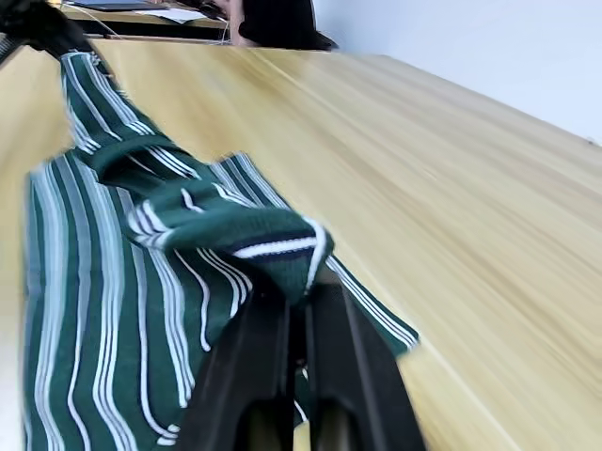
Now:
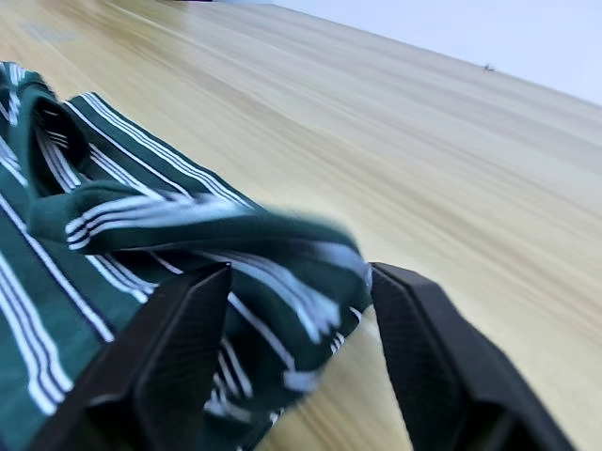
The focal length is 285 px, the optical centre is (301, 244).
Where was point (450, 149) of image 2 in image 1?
[526, 227]
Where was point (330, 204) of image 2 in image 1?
[417, 258]
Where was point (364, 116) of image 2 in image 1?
[454, 184]
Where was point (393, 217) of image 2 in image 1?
[464, 277]
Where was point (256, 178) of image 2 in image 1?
[365, 229]
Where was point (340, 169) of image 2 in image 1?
[427, 231]
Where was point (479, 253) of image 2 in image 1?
[527, 318]
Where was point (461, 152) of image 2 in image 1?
[535, 231]
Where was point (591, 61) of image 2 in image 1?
out of view
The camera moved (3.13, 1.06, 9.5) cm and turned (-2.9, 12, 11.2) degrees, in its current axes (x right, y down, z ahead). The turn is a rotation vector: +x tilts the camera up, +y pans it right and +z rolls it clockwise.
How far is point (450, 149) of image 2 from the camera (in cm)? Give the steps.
Same point in image 1: (526, 227)
Lens distortion: small
Corrected for the turn = (526, 227) rotated by (2.9, -12, -11.2) degrees = (436, 182)
Parallax in y = 182 - 149 = 33 px
Pixels from centre = 182 - 244 = -62 px
Depth = (focal length · move down - pixels from centre · move ahead) / parallax = (285 · 1.06 - (-62) · 9.5) / 33 = (302.1 - (-589)) / 33 = 891.1 / 33 = 27.0 cm
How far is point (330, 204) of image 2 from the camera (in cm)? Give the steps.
Same point in image 1: (417, 258)
Lens distortion: small
Corrected for the turn = (417, 258) rotated by (2.9, -12, -11.2) degrees = (351, 227)
Parallax in y = 227 - 204 = 23 px
Pixels from centre = 227 - 244 = -17 px
Depth = (focal length · move down - pixels from centre · move ahead) / parallax = (285 · 1.06 - (-17) · 9.5) / 23 = (302.1 - (-161.5)) / 23 = 463.6 / 23 = 20.2 cm
